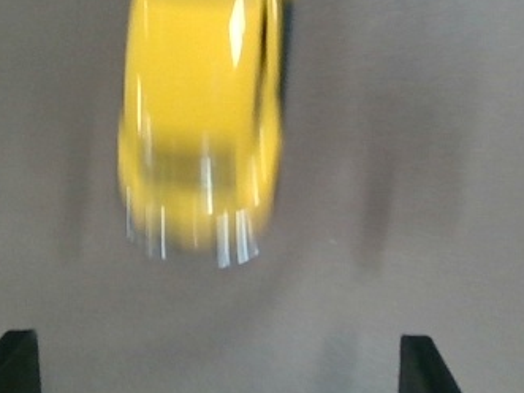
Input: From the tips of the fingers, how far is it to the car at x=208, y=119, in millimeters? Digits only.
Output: 64
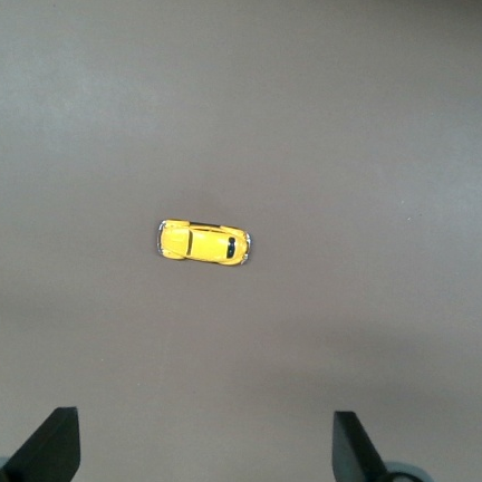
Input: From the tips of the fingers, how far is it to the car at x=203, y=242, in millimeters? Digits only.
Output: 359
